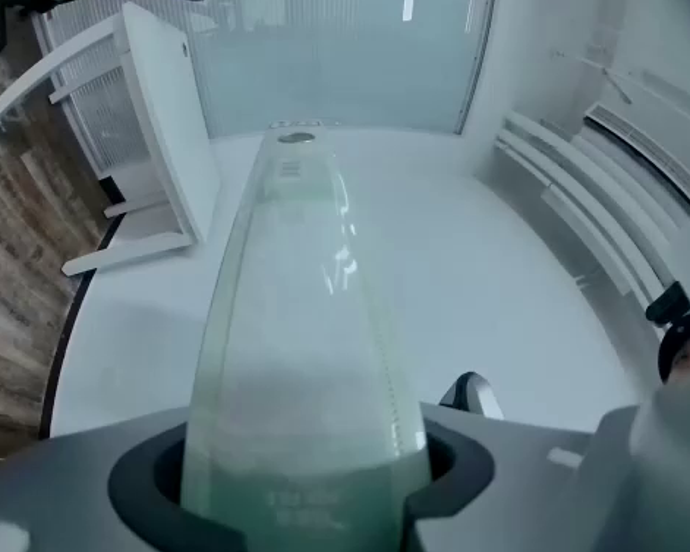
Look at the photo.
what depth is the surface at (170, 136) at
Roughly 18 inches from the viewpoint.

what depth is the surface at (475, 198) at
Roughly 54 inches from the viewpoint.

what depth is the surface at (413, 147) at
Roughly 52 inches from the viewpoint.

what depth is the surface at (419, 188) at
Roughly 51 inches from the viewpoint.

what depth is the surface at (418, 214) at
Roughly 44 inches from the viewpoint.

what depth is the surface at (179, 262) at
Roughly 29 inches from the viewpoint.

